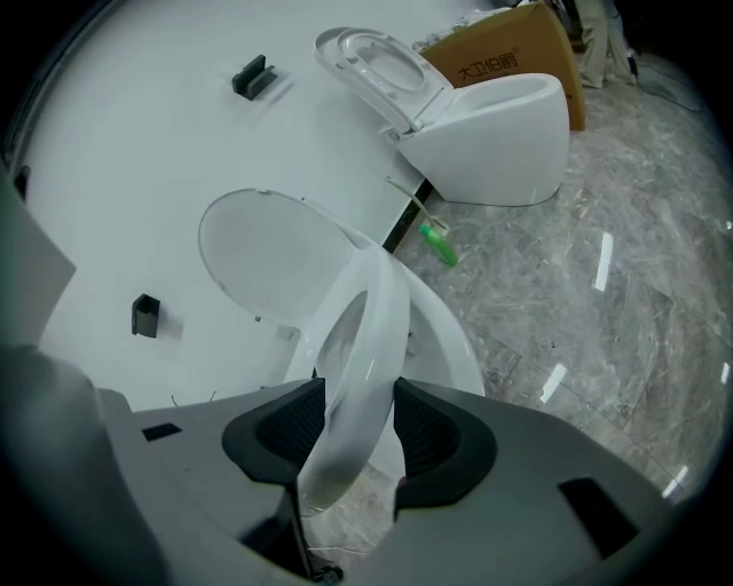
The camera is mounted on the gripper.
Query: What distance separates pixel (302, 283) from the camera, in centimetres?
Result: 46.5 cm.
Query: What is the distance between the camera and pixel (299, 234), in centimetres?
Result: Roughly 41.3 cm from the viewpoint.
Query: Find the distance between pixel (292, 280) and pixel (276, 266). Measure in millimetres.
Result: My estimate is 59 mm.
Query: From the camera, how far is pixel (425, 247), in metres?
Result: Maybe 0.840 m.
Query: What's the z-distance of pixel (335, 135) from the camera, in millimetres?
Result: It's about 605 mm away.
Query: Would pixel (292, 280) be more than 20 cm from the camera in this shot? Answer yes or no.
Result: yes
